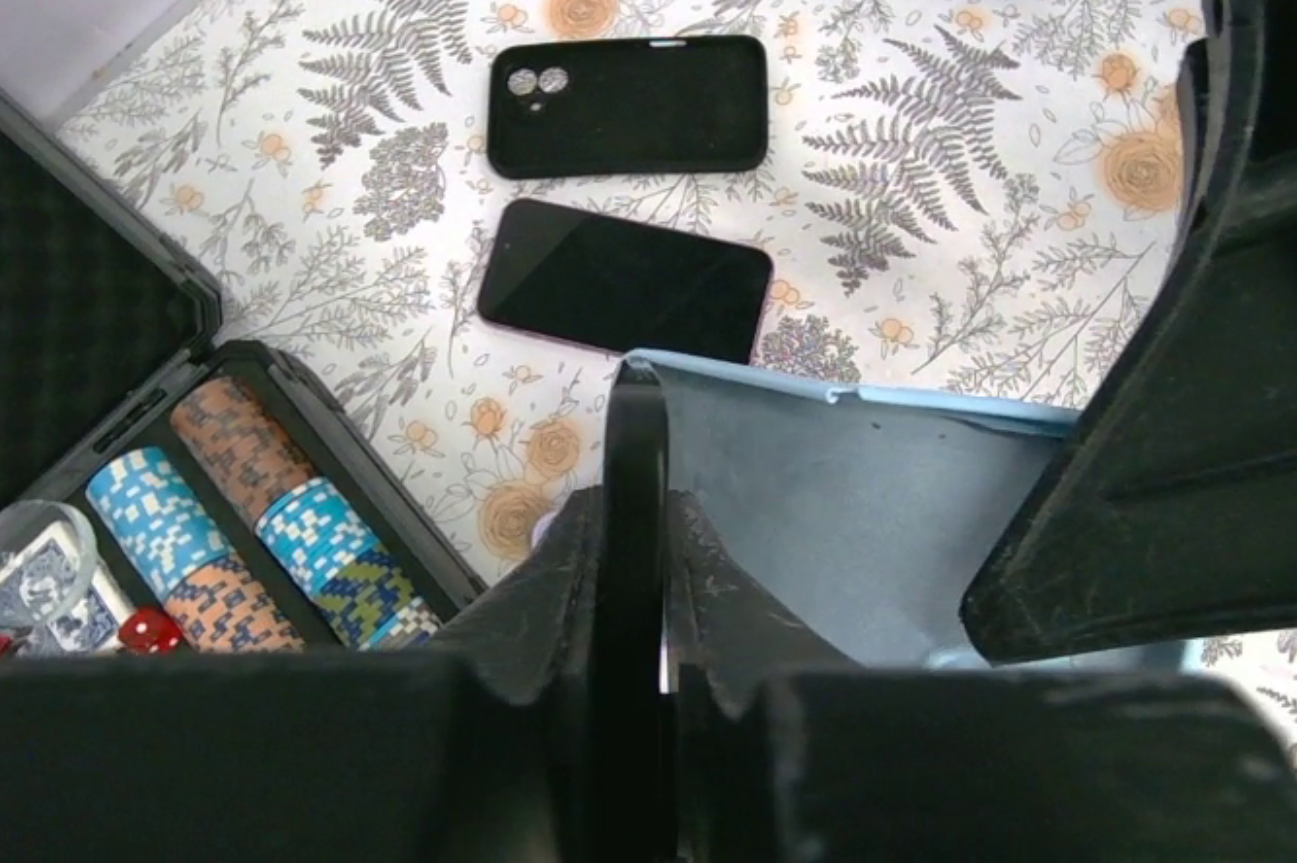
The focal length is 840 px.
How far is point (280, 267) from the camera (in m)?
0.464
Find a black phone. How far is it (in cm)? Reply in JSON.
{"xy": [599, 280], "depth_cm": 43.4}
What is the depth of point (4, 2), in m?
0.445
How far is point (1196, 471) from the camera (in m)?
0.130
